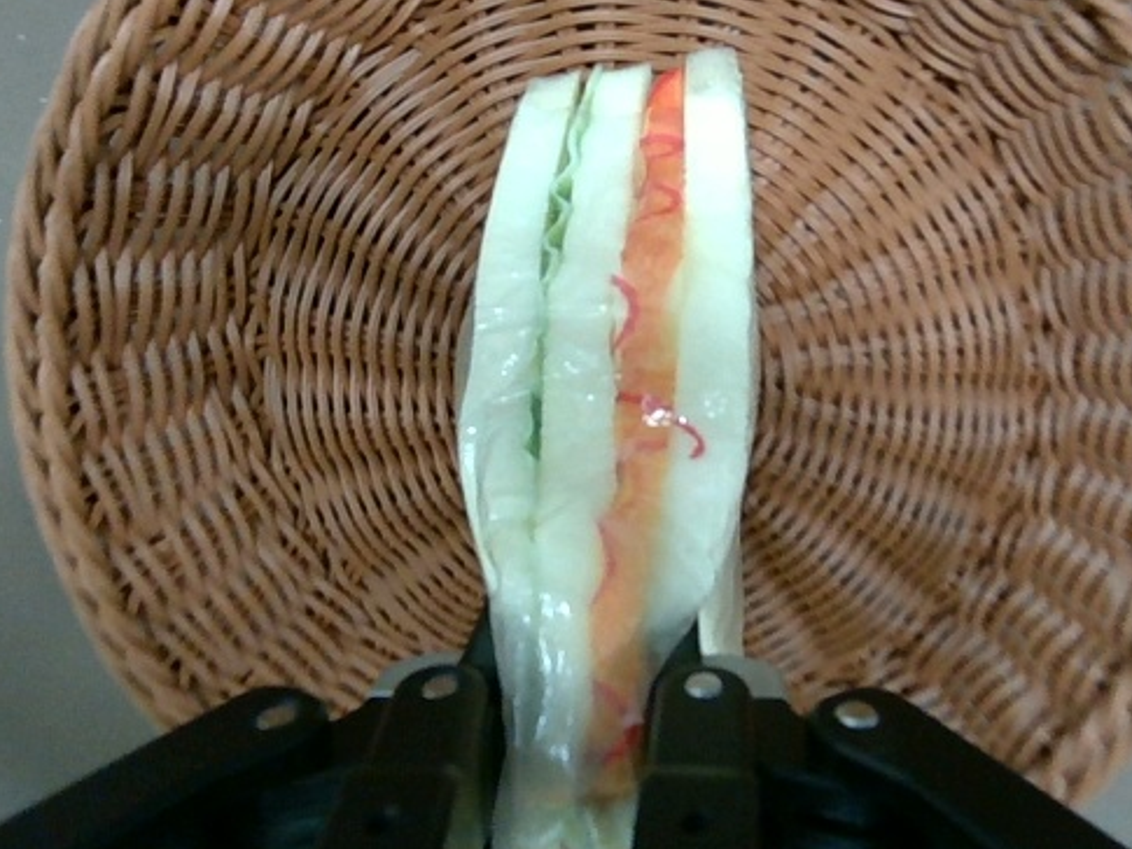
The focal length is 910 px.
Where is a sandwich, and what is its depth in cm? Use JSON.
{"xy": [605, 455], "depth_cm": 13.4}
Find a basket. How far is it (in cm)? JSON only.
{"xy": [218, 220], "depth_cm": 23.5}
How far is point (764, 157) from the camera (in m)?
0.234
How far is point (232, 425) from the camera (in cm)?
25.1
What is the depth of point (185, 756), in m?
0.102
